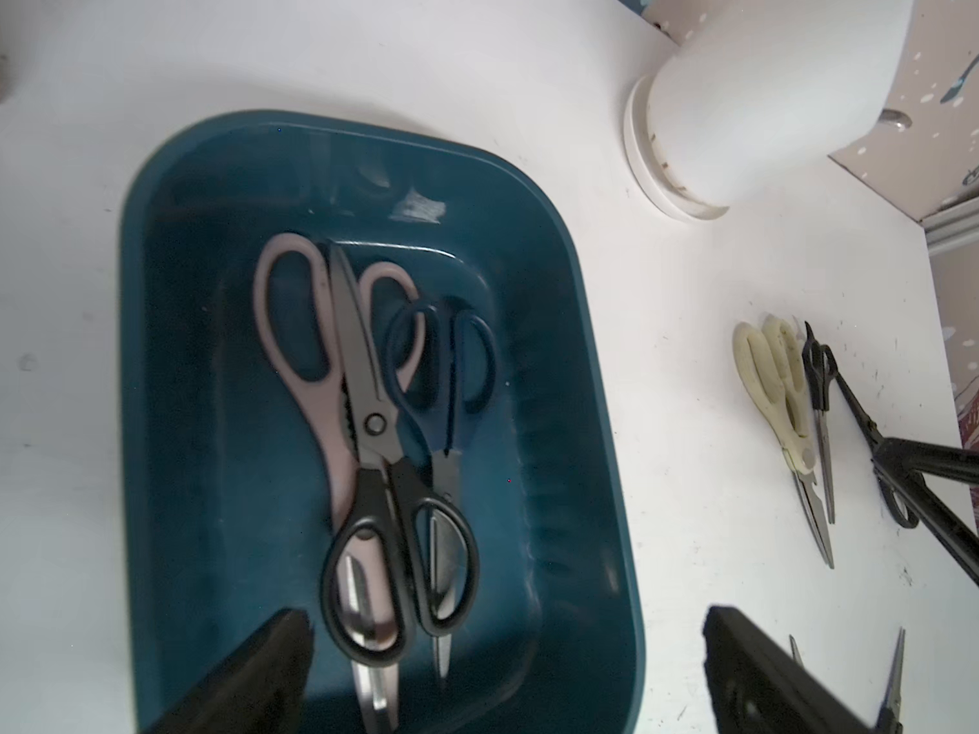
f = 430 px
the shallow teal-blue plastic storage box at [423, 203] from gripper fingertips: 7 in
